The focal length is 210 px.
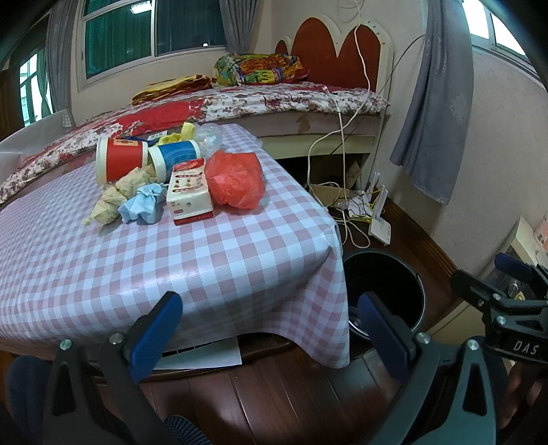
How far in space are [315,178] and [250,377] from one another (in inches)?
36.81

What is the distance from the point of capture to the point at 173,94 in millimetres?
949

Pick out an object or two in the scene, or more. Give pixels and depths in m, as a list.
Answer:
- bed (240,103): 0.581 m
- blue cup (175,156): 0.285 m
- checked tablecloth (171,260): 0.193 m
- blue crumpled mask (142,205): 0.227 m
- red cup (120,159): 0.228 m
- red plastic bag (236,180): 0.219 m

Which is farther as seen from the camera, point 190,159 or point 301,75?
point 301,75

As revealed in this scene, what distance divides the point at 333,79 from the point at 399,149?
0.689 m

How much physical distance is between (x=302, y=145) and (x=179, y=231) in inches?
27.05

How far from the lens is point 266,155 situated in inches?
14.65

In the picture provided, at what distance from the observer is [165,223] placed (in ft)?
0.780

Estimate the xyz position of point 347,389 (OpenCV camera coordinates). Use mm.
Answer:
(216, 425, 421)

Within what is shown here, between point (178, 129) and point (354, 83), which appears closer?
point (178, 129)

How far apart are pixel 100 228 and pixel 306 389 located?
0.579 metres

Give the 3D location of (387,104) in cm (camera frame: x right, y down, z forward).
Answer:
(54.9, -59.5, 71.4)

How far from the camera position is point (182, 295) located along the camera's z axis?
18.1cm

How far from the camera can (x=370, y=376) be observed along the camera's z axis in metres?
0.440

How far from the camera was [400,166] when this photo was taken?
825 millimetres

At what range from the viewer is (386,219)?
3.138 ft

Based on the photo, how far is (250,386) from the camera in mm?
439

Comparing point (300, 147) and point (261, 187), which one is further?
point (300, 147)
